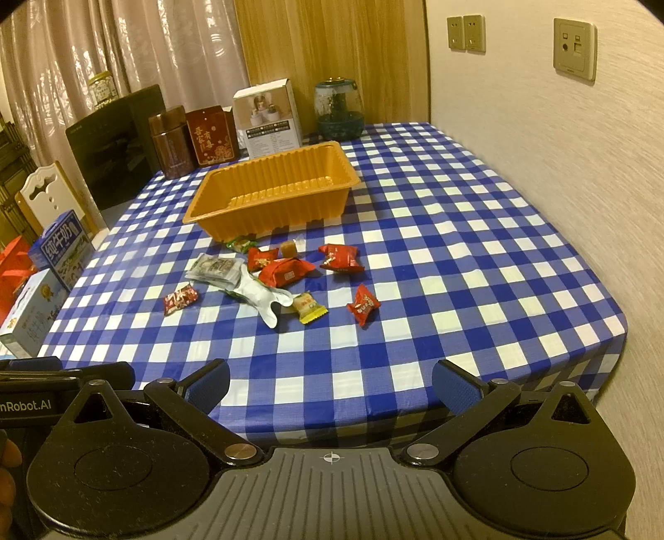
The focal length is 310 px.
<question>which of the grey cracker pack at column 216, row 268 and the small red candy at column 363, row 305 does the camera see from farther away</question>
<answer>The grey cracker pack.</answer>
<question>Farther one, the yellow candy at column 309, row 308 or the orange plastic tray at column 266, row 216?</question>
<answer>The orange plastic tray.</answer>
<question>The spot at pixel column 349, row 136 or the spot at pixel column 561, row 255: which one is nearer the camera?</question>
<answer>The spot at pixel column 561, row 255.</answer>
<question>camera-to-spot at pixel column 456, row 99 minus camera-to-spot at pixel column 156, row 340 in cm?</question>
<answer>28.3cm.</answer>
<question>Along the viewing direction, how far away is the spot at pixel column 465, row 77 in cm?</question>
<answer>54.9cm.</answer>
